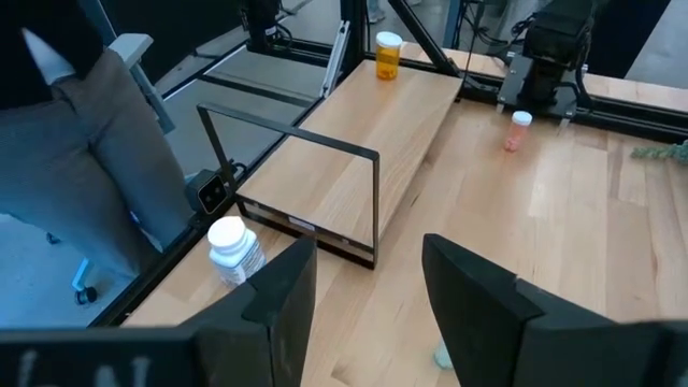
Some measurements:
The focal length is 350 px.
As seen in the photo, which lies farther from the camera: the white round bottle cap at pixel <228, 229> or the orange white-capped bottle at pixel <521, 118>?
Options: the orange white-capped bottle | the white round bottle cap

the orange white-capped bottle

How wide must the gripper open to fit around the white round bottle cap at pixel <228, 229>?
Options: 2 cm | 1 cm | 4 cm

4 cm

